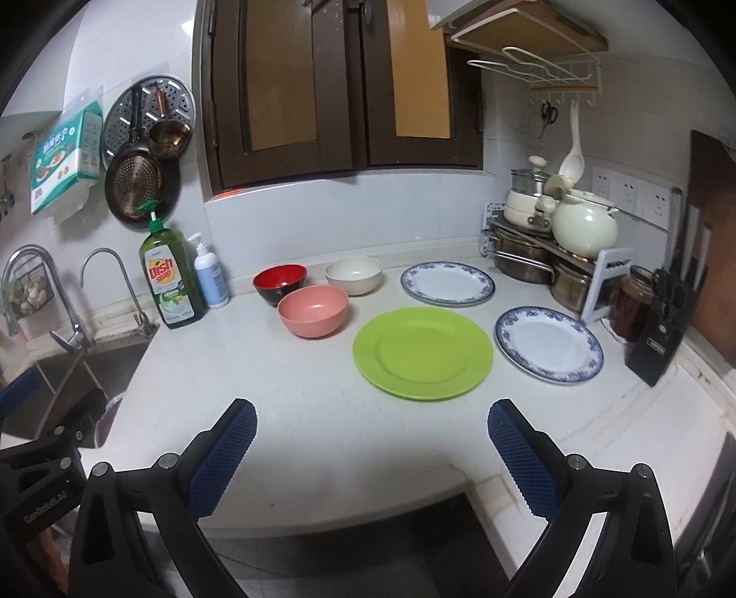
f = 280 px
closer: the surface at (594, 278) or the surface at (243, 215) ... surface at (594, 278)
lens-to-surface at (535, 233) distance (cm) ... 57.1
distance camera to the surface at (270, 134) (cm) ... 55.5
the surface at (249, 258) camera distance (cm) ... 63.8
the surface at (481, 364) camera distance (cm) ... 39.2
